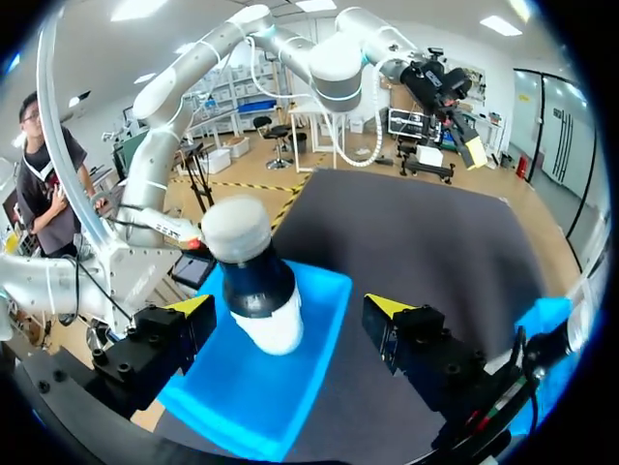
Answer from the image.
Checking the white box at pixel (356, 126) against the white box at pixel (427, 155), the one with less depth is the white box at pixel (427, 155).
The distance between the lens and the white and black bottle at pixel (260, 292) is 0.131 meters.
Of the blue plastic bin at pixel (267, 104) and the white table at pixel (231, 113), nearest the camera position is the white table.
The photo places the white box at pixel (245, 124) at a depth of 4.150 meters.
